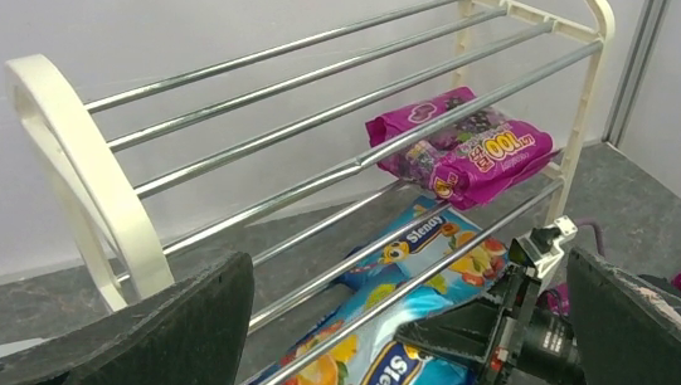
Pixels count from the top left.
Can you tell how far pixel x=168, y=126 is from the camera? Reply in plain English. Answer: It's 37.3 centimeters away.
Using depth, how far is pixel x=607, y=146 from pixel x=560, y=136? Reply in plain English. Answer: Roughly 9.4 centimeters.
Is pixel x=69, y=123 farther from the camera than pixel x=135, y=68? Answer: No.
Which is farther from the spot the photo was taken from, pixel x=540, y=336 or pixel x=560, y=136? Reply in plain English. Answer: Pixel x=560, y=136, I'd say.
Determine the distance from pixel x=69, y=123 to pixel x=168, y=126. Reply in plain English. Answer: I'd say 9.8 centimeters.
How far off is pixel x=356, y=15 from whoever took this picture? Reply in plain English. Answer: Close to 72.3 centimeters.
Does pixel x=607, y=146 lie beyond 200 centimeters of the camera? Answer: No.
